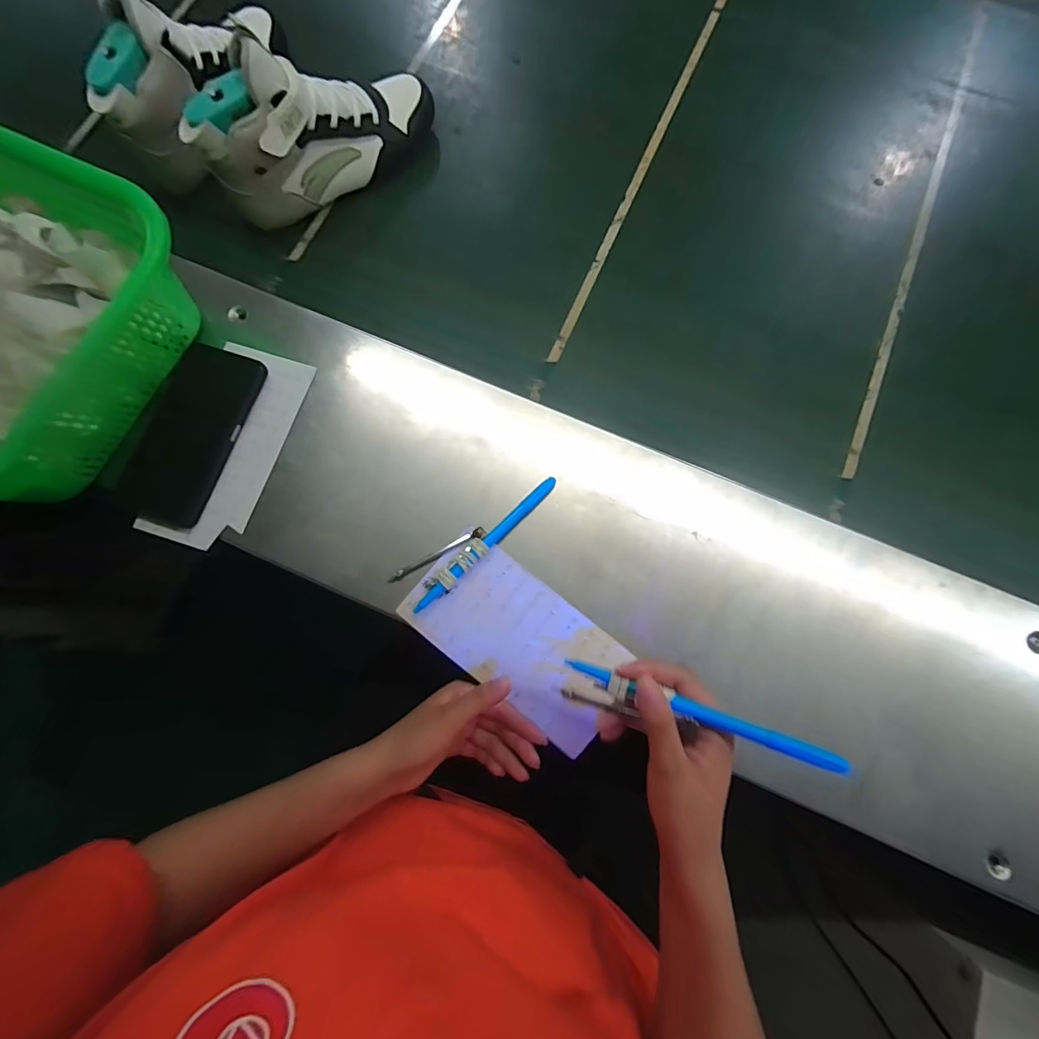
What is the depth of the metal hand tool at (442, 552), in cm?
40.7
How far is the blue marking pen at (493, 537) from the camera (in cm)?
40.5
